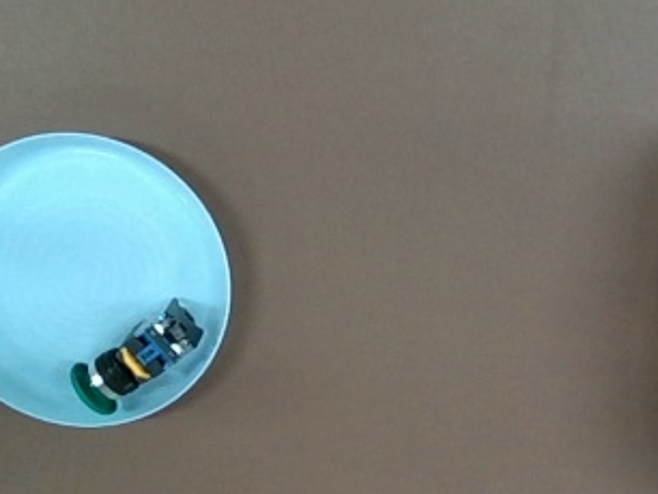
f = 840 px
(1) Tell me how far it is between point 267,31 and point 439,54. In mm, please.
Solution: Roughly 104 millimetres in a straight line.
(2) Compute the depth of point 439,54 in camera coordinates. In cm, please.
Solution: Approximately 51.0 centimetres.
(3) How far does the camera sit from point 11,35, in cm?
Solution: Roughly 51.8 centimetres.
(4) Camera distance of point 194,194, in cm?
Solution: Roughly 52.9 centimetres.
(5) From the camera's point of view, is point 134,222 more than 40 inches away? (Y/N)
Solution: N
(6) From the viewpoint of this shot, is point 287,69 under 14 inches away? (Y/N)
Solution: N
